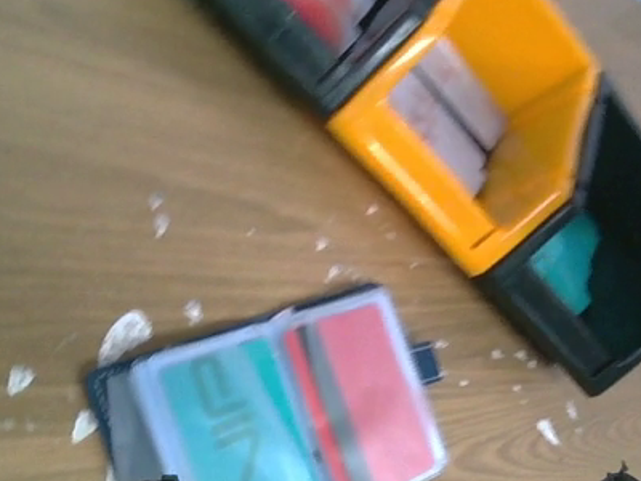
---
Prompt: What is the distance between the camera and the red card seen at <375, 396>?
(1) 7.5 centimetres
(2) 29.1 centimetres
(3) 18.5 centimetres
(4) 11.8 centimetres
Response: (2) 29.1 centimetres

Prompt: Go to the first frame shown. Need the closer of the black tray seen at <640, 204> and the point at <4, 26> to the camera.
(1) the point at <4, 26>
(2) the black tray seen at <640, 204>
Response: (1) the point at <4, 26>

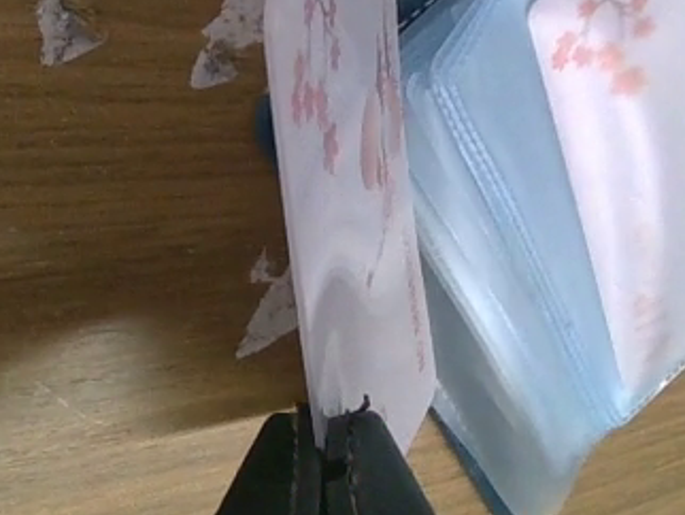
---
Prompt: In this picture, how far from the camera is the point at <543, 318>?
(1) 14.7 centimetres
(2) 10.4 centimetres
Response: (1) 14.7 centimetres

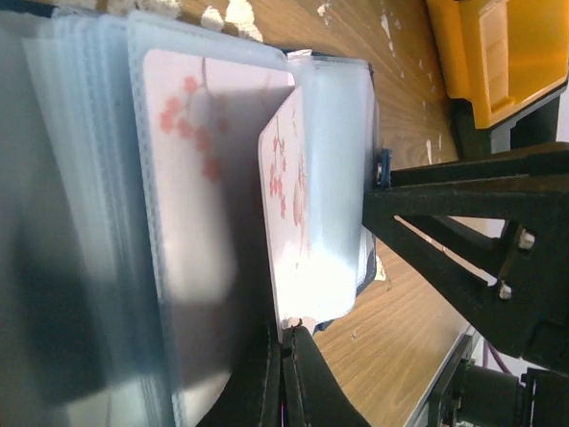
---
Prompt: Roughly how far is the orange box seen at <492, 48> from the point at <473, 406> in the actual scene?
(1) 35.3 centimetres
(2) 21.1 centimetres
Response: (1) 35.3 centimetres

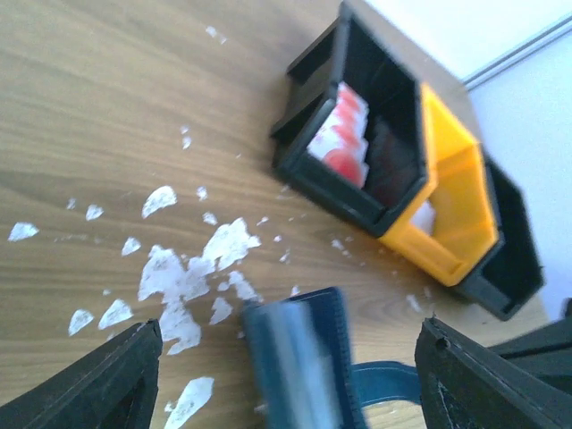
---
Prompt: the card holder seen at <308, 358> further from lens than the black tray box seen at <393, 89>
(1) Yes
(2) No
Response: (2) No

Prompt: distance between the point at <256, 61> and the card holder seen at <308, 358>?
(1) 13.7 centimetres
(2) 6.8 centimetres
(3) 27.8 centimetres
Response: (3) 27.8 centimetres

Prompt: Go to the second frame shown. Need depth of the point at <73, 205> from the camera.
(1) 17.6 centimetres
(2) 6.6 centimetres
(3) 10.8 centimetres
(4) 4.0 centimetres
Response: (3) 10.8 centimetres

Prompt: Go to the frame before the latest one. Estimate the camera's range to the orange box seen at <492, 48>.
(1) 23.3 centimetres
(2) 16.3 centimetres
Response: (1) 23.3 centimetres

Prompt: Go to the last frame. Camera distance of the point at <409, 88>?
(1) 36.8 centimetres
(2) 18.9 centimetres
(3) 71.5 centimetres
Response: (1) 36.8 centimetres

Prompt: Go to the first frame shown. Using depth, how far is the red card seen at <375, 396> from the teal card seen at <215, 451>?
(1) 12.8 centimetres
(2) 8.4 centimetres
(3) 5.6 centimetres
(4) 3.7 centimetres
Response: (2) 8.4 centimetres

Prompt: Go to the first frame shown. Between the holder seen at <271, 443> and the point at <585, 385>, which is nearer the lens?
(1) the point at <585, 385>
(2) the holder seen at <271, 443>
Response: (2) the holder seen at <271, 443>

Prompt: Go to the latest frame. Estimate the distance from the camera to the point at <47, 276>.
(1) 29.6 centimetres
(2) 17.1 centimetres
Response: (2) 17.1 centimetres

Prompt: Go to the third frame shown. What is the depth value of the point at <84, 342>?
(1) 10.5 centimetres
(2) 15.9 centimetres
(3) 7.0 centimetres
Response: (3) 7.0 centimetres

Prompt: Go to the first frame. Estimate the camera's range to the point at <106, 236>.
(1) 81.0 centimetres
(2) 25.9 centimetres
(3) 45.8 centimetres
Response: (2) 25.9 centimetres

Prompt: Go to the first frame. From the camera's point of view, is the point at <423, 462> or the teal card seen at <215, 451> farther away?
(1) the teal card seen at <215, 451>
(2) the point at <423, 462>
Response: (2) the point at <423, 462>

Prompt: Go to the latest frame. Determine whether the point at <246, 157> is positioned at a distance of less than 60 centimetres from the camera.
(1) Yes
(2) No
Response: (1) Yes

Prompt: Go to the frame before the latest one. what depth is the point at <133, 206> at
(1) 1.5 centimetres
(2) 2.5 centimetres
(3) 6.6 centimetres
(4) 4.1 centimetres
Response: (3) 6.6 centimetres

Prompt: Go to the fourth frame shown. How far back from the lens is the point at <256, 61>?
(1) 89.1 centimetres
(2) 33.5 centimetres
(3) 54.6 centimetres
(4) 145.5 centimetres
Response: (2) 33.5 centimetres

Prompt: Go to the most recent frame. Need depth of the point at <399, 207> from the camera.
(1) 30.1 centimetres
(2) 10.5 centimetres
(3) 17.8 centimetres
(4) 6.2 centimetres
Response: (1) 30.1 centimetres

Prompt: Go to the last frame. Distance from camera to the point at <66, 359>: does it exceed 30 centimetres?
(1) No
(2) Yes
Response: (1) No

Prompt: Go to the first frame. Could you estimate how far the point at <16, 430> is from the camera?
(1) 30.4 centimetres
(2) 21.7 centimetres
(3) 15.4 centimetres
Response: (2) 21.7 centimetres

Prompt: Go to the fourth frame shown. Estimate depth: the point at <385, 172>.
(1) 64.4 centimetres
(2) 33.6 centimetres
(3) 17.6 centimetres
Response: (2) 33.6 centimetres

